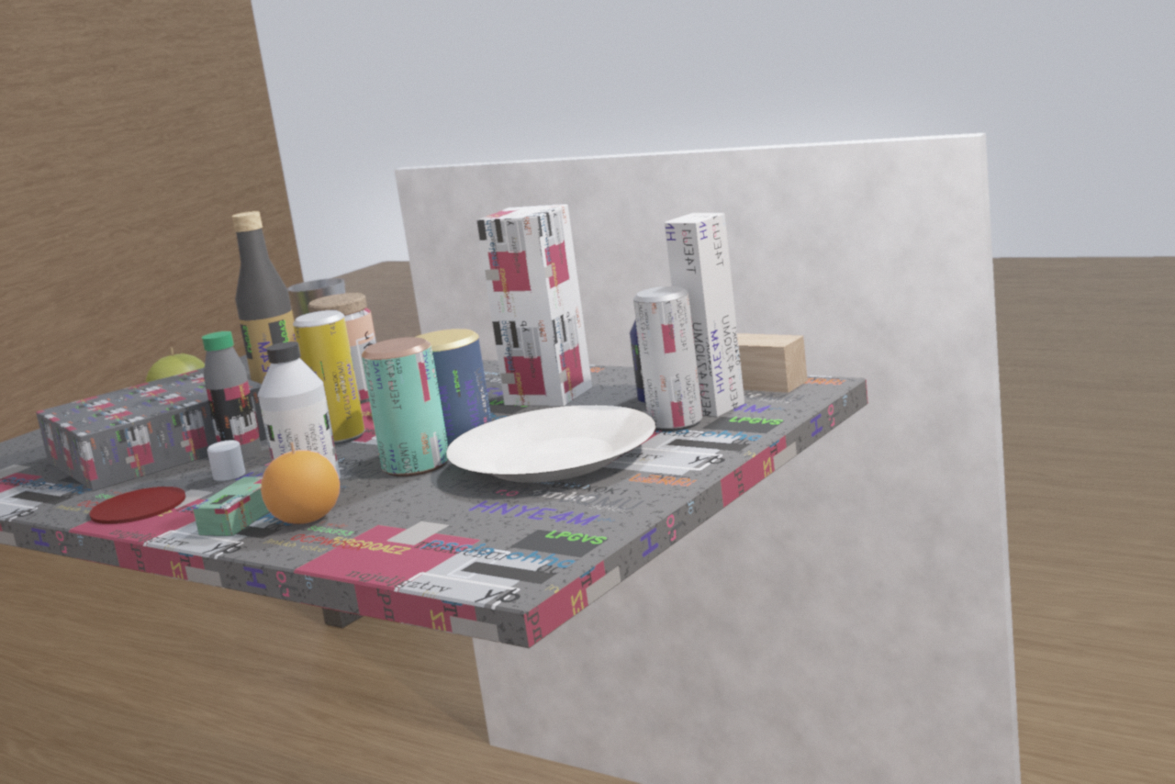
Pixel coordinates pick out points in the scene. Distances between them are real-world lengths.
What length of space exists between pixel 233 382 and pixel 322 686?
1.472m

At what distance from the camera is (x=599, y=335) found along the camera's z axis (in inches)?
81.01

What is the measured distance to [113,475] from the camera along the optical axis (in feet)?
4.673

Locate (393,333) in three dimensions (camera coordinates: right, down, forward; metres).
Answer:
(-0.824, -0.247, 5.923)

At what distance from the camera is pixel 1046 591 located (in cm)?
275.9

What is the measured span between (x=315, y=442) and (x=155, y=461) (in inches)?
9.24

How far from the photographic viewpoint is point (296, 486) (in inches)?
47.31

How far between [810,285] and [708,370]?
0.510 m

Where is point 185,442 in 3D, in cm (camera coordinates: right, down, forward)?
(-42.1, 5.3, 146.5)

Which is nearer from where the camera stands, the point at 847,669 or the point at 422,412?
the point at 422,412

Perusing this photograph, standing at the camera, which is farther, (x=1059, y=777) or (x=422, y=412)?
(x=1059, y=777)

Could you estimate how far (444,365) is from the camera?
4.439 ft

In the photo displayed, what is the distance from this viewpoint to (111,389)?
519.8cm

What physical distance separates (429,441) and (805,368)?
0.408m

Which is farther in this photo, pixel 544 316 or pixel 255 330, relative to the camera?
pixel 255 330

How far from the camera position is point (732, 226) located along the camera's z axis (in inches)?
73.81

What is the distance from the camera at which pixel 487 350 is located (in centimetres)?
219.3

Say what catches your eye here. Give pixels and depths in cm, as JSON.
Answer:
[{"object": "box", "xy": [231, 509], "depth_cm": 122.6}, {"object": "bottle", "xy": [260, 296], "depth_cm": 156.8}]
